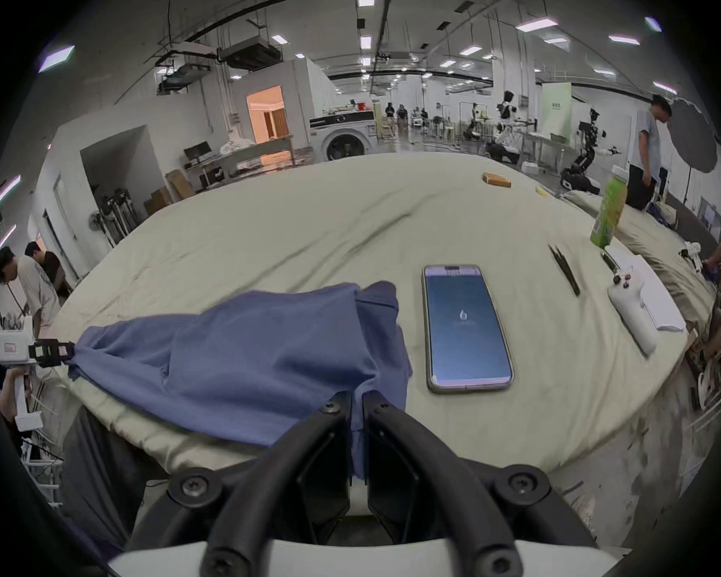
Give me the range from the camera to pixel 465,442. Roughly is fine. Reply in plain English. It's about 5 in away.
Say whether pixel 252,378 sits closer to the lens than pixel 335,127 does. (Y/N) Y
How far do you reckon pixel 252,378 is from pixel 274,208? Roughly is fine. Reply in plain English. Around 19 in.
